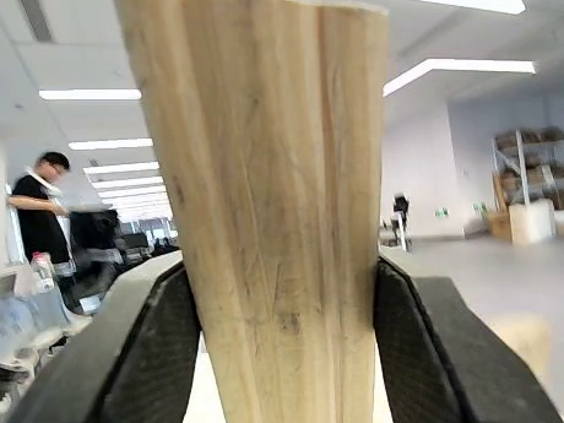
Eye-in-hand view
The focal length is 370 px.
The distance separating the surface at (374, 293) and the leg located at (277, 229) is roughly 3 centimetres.
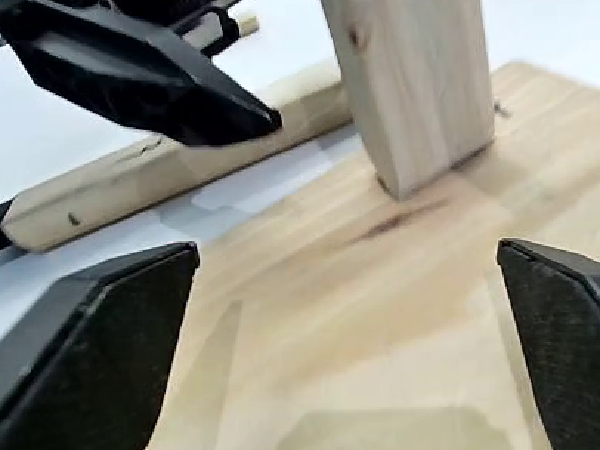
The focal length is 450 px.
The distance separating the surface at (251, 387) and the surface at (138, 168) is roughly 14 centimetres.
